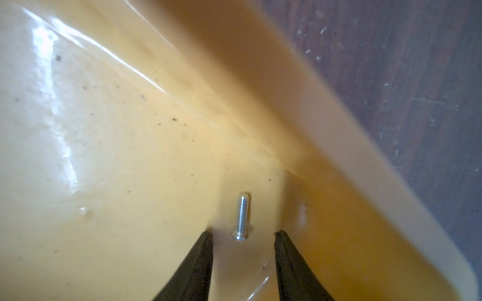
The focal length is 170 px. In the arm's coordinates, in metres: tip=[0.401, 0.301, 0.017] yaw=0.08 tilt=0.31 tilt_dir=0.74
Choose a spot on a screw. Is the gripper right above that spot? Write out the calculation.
Screw: at (240, 231)
Where the gripper would land: (239, 238)
Gap right in the image ~ -0.001 m
Gap up in the image ~ 0.005 m
Image right, in the arm's axes = (cos(yaw), sin(yaw)) = (cos(0.08), sin(0.08)) = (0.997, 0.080)
Image up, in the arm's axes = (-sin(yaw), cos(yaw)) = (-0.080, 0.997)
Move = gap right * image right + gap up * image up = -0.001 * (0.997, 0.080) + 0.005 * (-0.080, 0.997) = (-0.001, 0.005) m
Target = tip + move = (0.401, 0.301) + (-0.001, 0.005) = (0.400, 0.306) m
Distance to move = sqrt((-0.001)**2 + 0.005**2) = 0.005 m
Lined up (within 0.02 m)? 0.005 < 0.02, so yes
